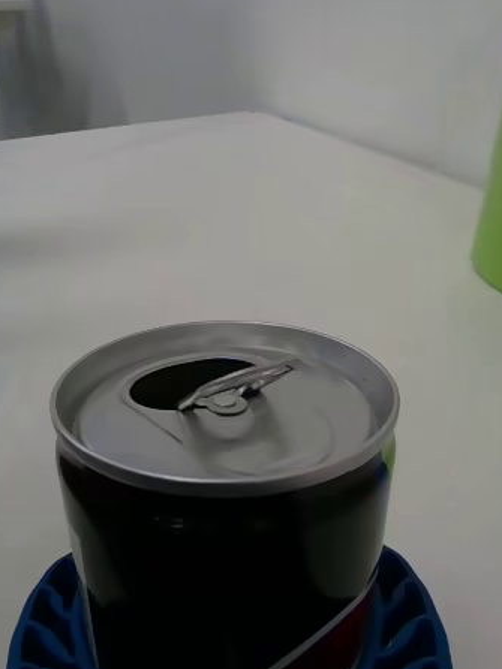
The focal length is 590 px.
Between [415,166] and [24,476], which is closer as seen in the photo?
[24,476]

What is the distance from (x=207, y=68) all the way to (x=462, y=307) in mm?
749

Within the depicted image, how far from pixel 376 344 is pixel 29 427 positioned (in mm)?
191

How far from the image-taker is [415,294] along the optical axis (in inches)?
15.44

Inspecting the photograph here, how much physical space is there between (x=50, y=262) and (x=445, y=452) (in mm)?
296

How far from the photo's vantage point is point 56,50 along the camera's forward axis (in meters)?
1.617

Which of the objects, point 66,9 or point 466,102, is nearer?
point 466,102

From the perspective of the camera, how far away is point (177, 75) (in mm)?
1064

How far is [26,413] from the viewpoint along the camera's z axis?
10.78 inches

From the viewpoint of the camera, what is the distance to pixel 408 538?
8.68 inches

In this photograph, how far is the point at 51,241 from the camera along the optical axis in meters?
0.449

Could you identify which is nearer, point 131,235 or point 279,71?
point 131,235

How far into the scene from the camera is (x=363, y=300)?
1.252 feet

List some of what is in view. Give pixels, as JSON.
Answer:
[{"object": "can", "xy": [222, 505]}]

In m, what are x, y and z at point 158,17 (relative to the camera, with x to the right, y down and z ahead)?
(-0.167, -0.568, 1.065)

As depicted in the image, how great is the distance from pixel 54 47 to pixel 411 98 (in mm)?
1328

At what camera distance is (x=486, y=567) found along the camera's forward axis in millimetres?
210

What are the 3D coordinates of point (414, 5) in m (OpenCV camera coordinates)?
(0.162, -0.328, 0.603)
